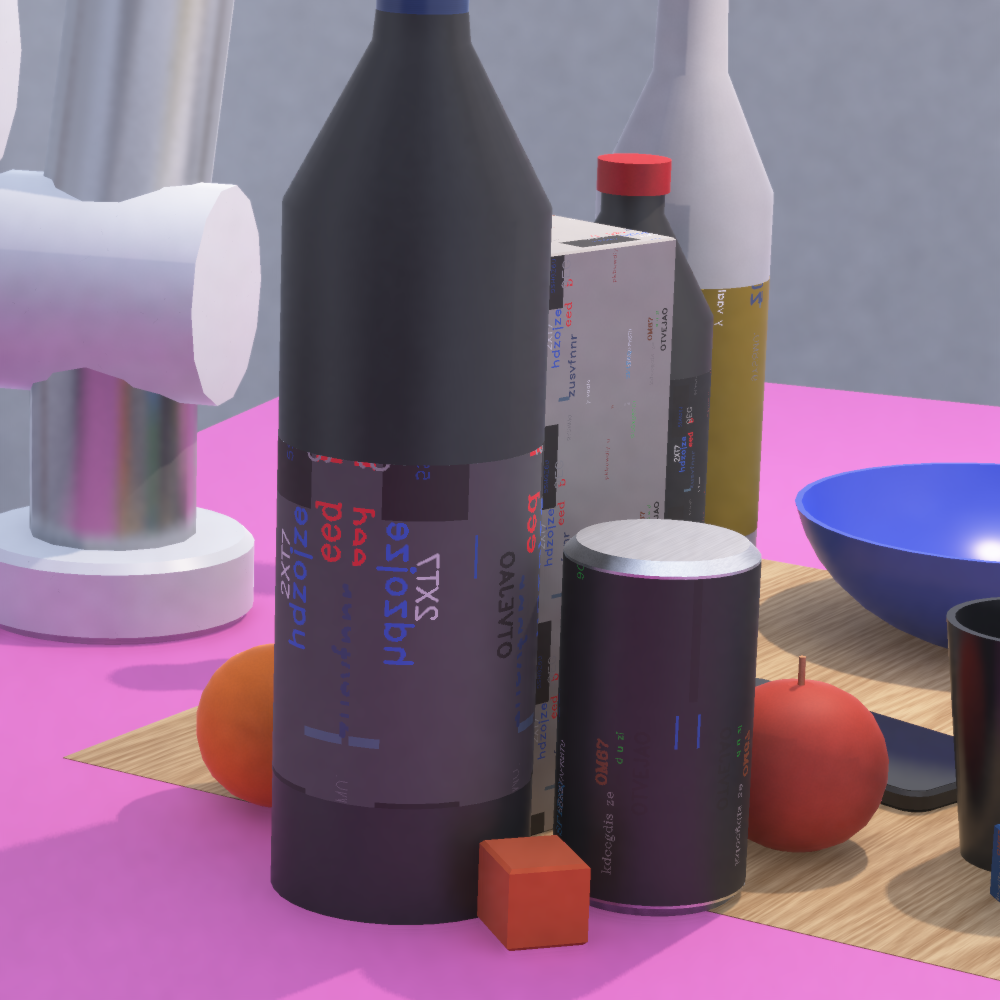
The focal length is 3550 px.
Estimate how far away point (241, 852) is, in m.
1.23
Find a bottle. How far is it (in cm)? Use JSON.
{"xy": [408, 484], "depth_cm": 113.3}
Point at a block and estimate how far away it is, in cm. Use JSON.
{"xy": [533, 892], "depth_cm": 114.5}
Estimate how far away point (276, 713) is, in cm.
118.3
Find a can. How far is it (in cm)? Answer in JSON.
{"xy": [657, 712], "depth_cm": 116.3}
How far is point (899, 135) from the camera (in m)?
3.84
